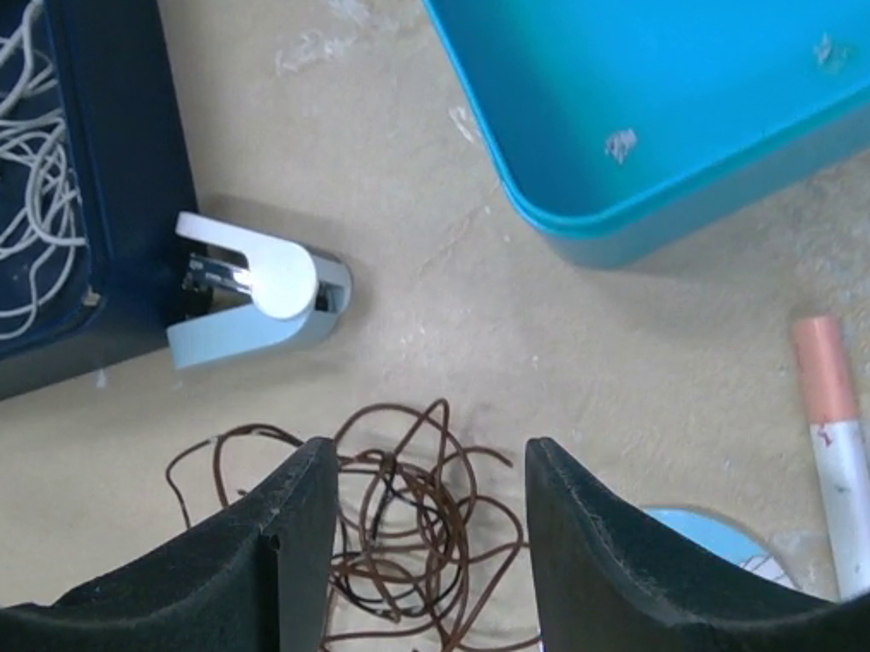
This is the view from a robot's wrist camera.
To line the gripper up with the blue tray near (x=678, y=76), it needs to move 7.7 centimetres right.
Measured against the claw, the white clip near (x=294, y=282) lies left.
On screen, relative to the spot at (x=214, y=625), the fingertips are higher.
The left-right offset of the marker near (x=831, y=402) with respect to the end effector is 11.1 centimetres right.
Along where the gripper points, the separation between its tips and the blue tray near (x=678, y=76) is 13.5 centimetres.
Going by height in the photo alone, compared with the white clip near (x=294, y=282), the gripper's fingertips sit lower.
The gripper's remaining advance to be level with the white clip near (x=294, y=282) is 9.4 centimetres.
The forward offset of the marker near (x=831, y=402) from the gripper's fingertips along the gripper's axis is 4.2 centimetres.
